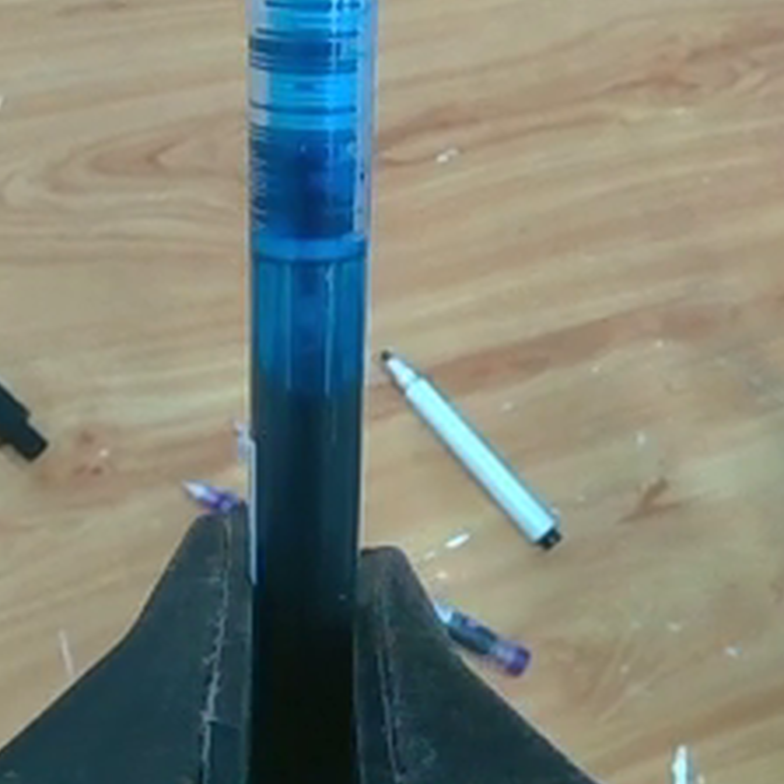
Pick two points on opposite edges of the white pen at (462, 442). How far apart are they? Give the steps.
Physical span ≈ 8.5 cm
Endpoints: (381, 353), (554, 541)
Apparent span = √((554 - 381)² + (541 - 353)²) = 255 px
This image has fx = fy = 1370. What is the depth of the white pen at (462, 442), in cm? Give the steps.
Depth = focal length × physical span / apparent span = 1370 × 8.5 / 255 = 45.7 cm
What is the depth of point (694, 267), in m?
0.522
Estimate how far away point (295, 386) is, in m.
0.110
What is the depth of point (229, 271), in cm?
47.4
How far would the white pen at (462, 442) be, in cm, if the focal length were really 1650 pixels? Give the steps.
Depth = focal length × physical span / apparent span = 1650 × 8.5 / 255 = 55.0 cm
